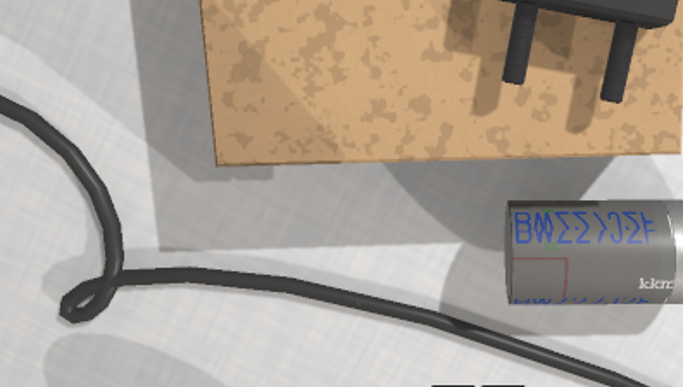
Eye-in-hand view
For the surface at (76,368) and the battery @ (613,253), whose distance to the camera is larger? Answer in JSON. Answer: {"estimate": "surface at (76,368)"}
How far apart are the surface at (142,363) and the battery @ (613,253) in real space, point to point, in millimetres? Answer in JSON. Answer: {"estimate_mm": 133}
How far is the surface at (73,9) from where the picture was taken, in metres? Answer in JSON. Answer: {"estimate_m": 0.169}
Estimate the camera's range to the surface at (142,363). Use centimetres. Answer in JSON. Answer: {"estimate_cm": 18.7}
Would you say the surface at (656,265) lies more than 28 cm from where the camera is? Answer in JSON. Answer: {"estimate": false}
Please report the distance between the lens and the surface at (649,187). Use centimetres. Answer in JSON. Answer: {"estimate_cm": 14.7}
